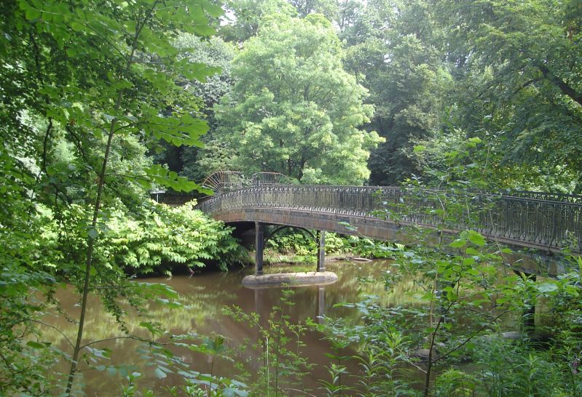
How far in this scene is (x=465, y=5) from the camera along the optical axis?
12.7 metres

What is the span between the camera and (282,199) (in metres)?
16.0

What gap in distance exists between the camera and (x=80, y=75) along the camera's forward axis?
7.71ft

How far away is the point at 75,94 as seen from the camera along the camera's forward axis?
2.21 m

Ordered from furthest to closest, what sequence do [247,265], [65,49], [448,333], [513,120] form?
[247,265]
[513,120]
[448,333]
[65,49]

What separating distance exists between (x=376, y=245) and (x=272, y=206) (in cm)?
1302

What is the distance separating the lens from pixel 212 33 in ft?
6.21

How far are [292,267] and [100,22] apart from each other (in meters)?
19.1

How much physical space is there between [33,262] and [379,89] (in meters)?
28.9

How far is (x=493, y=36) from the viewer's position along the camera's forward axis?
10812mm

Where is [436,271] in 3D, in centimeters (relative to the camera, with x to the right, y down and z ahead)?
(93, 47, 279)

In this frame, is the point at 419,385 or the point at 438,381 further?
the point at 419,385

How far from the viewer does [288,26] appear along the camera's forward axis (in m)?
22.0

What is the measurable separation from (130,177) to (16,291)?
680mm

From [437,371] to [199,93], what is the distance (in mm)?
24977

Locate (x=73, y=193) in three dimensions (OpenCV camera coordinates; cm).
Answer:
(-143, -3, 287)

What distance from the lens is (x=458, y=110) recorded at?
12.8 meters

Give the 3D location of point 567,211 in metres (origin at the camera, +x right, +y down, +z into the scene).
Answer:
(4.18, 0.20, 6.64)

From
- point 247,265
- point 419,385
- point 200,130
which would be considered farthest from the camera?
point 247,265

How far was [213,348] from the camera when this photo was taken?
76.9 inches

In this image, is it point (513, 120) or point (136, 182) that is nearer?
point (136, 182)

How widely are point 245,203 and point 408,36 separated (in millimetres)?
17026
